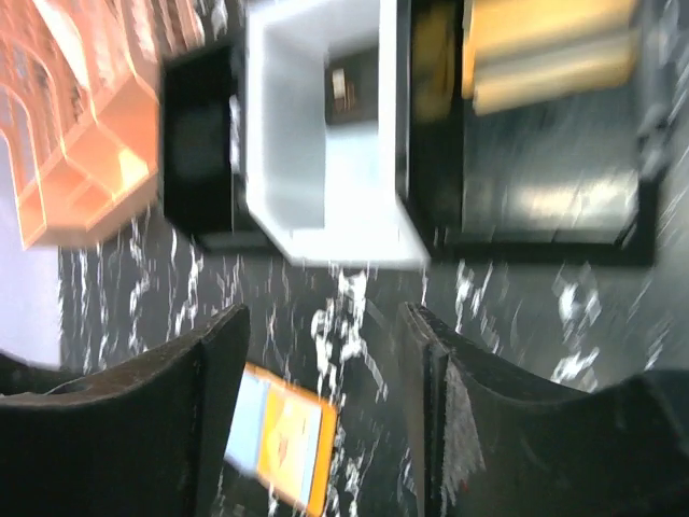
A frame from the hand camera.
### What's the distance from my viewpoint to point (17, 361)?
approx. 0.357 m

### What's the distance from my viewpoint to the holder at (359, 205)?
approx. 0.336 m

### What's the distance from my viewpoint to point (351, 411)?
approx. 0.348 m

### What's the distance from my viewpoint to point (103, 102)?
approx. 0.406 m

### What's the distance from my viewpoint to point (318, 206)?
approx. 0.351 m

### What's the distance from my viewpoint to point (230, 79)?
approx. 0.394 m

